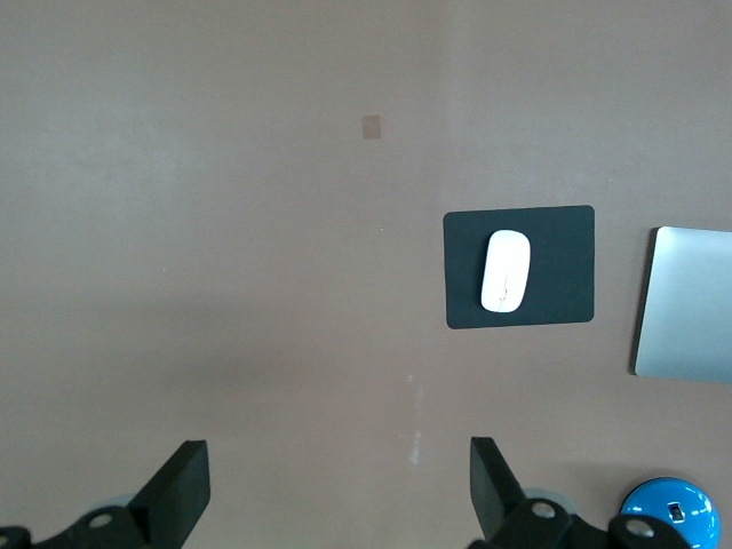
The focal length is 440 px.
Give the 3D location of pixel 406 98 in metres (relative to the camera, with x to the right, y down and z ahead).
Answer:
(0.049, -0.240, 0.588)

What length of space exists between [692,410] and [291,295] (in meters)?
0.601

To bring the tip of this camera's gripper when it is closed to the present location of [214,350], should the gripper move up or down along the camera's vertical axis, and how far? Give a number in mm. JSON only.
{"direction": "down", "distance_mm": 39}

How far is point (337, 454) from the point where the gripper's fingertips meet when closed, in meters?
0.525

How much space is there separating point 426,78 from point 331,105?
0.429 ft

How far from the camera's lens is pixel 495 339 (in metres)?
0.626

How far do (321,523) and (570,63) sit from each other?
73.9 centimetres

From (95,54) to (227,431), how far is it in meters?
0.549

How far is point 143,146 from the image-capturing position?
23.58 inches

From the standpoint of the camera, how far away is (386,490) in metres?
0.656

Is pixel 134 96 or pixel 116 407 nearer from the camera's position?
pixel 134 96

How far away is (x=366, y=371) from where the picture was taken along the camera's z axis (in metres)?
0.634

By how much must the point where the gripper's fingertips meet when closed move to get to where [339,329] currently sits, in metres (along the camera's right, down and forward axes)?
(-0.033, 0.009, 0.462)

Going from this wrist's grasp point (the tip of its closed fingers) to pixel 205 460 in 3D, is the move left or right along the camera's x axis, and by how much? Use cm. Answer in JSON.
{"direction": "left", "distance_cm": 5.2}

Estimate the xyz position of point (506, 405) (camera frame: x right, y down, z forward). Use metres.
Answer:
(0.197, 0.182, 0.638)

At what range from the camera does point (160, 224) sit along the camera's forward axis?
61.2 centimetres

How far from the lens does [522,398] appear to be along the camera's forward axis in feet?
2.088

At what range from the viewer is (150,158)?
60.1cm

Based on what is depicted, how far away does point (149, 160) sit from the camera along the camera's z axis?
601 millimetres

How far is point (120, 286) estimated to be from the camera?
2.043 ft

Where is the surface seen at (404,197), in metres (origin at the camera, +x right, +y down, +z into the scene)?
(0.047, -0.112, 0.604)

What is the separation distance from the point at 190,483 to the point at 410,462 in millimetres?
566

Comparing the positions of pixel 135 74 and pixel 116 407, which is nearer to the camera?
pixel 135 74

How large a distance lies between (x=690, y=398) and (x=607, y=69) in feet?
1.564

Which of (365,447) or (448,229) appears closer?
(448,229)
